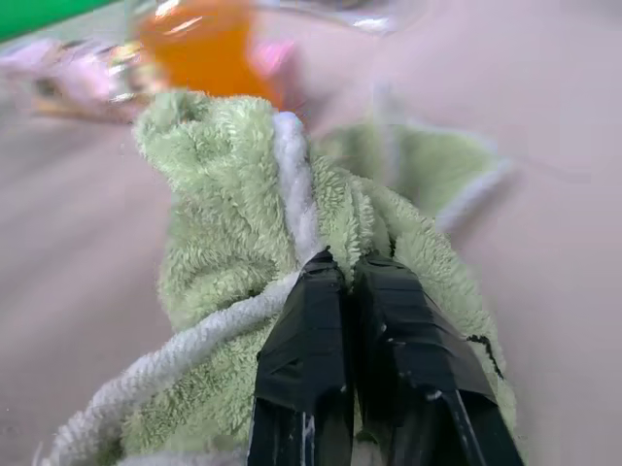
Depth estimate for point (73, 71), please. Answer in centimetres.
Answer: 30.8
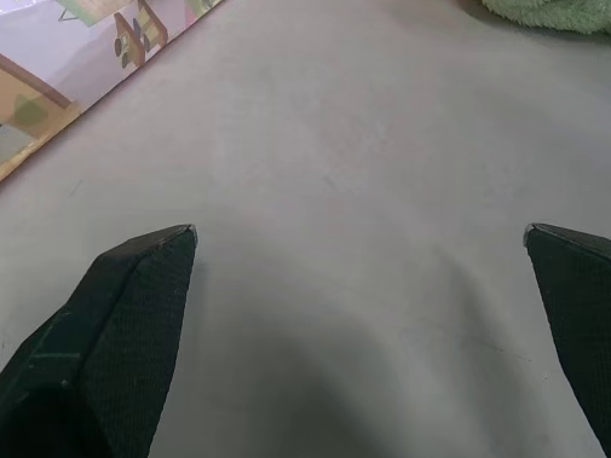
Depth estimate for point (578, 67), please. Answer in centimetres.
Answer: 18.7
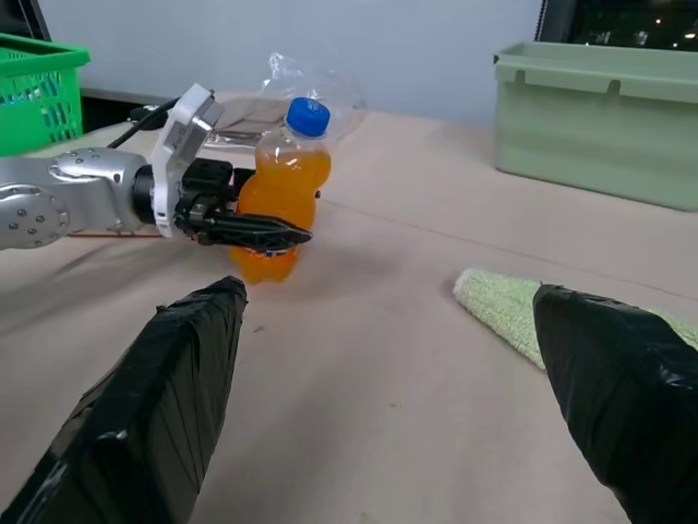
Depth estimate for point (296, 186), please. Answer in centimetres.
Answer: 31.5
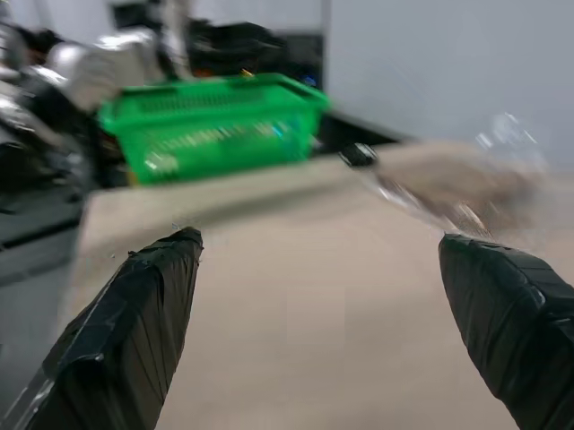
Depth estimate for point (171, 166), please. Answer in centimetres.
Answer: 63.4
